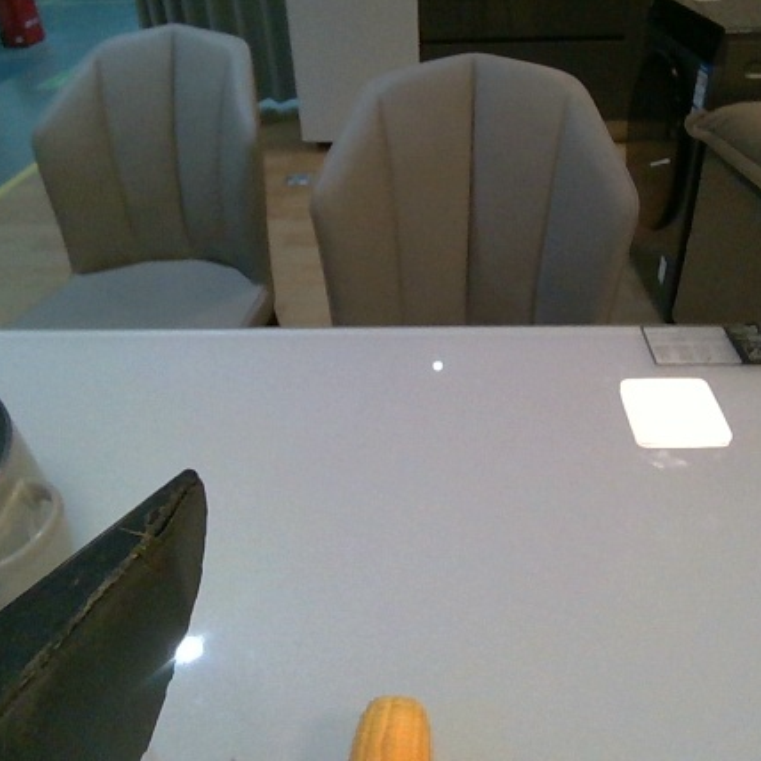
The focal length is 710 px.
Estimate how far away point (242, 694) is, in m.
0.441
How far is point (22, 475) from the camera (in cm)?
41.8
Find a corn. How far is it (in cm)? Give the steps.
Position in the image: (392, 733)
Opposite edges: (358, 728), (429, 728)
Apparent size = 429 - 358 = 71 px
Real size: about 3.7 cm
Distance = focal length * real size / apparent size = 710 * 3.7 / 71 = 37.0 cm
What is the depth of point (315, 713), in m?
0.430
